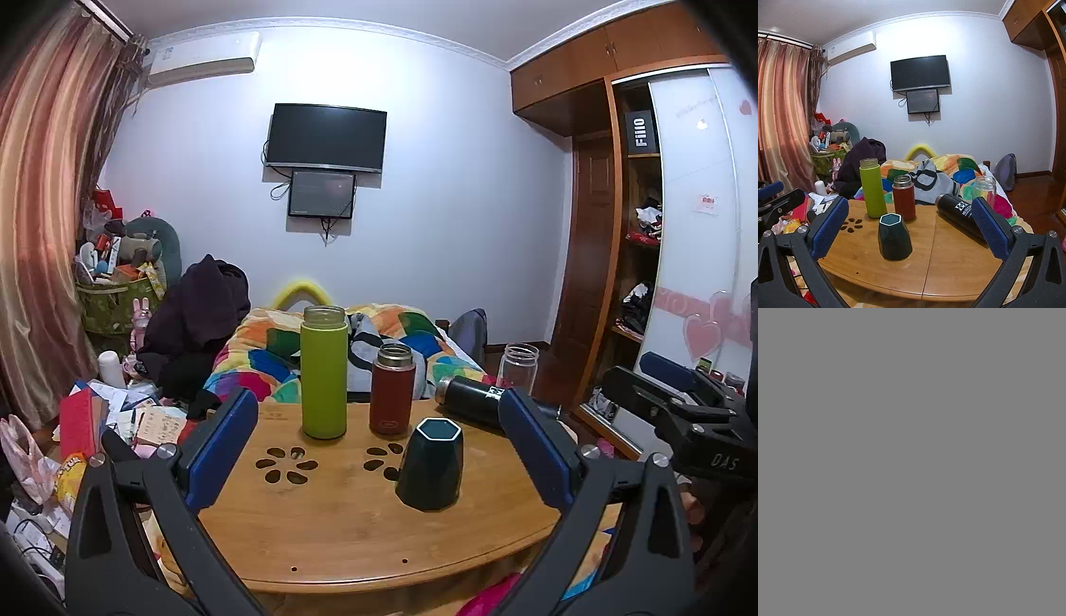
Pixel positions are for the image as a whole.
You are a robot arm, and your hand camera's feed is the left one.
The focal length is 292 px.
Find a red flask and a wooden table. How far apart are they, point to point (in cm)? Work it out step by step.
Red flask: at (392, 389), depth: about 38.0 cm
Wooden table: at (331, 521), depth: about 23.2 cm
Offset in the image plane: about 12.4 cm
Depth offset = 38.0 - 23.2 = 14.8 cm
Straight-line distance = sqrt(offset in the image plane^2 + depth offset^2) = sqrt(12.4^2 + 14.8^2) = 19.3 cm
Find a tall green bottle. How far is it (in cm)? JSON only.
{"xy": [323, 372], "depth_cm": 35.6}
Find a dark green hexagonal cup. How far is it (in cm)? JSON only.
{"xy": [430, 466], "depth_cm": 24.9}
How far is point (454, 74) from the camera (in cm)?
165.3
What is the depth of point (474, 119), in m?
1.789
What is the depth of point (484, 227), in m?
2.033
